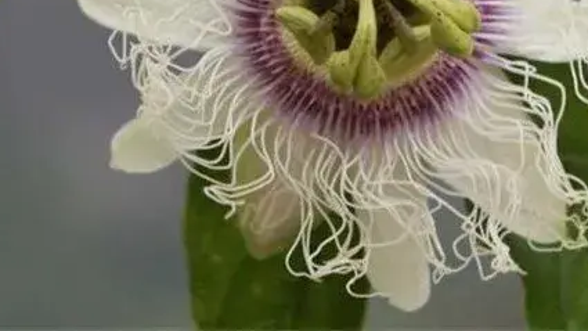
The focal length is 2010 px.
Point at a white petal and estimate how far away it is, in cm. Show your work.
Location: (505, 171)
Endpoints: (460, 112), (561, 238)
Apparent size = sqrt((561 - 460)^2 + (238 - 112)^2) = 161 px
Physical size ≈ 1.9 cm
Distance from the camera = focal length * physical size / apparent size = 2010 * 1.9 / 161 = 23.7 cm
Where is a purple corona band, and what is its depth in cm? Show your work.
Location: (307, 85)
Endpoints: (235, 13), (498, 32)
Apparent size = sqrt((498 - 235)^2 + (32 - 13)^2) = 264 px
Physical size ≈ 3.1 cm
Distance from the camera = focal length * physical size / apparent size = 2010 * 3.1 / 264 = 23.6 cm
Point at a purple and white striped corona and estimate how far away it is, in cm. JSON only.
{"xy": [372, 29], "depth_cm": 21.6}
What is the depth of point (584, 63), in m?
0.239
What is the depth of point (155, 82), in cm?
22.8
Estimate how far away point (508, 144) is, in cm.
23.5
